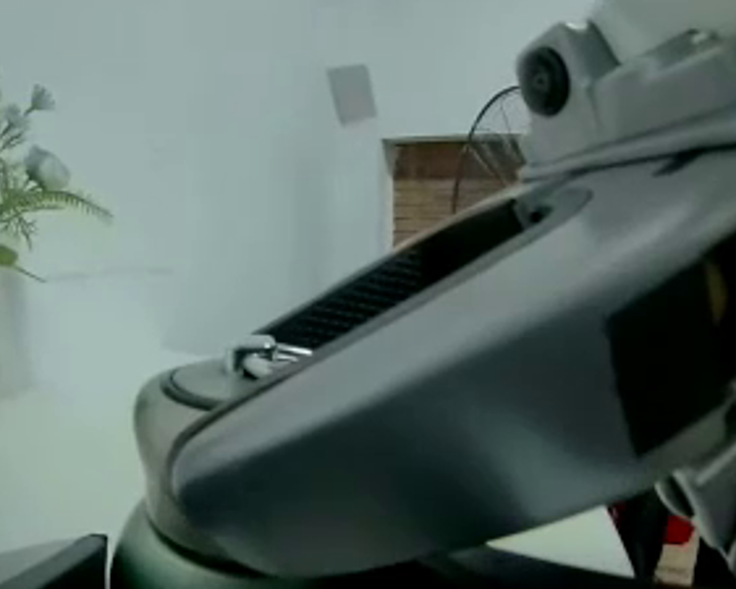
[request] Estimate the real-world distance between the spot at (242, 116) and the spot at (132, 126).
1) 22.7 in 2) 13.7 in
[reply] 2) 13.7 in
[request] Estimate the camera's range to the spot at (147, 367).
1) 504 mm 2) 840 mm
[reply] 1) 504 mm
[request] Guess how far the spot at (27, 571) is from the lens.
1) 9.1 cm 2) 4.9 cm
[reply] 2) 4.9 cm
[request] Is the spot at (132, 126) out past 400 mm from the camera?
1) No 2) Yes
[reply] 2) Yes
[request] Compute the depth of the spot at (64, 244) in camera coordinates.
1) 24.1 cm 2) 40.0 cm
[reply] 2) 40.0 cm
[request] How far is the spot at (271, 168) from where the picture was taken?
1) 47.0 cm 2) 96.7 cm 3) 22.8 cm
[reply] 2) 96.7 cm
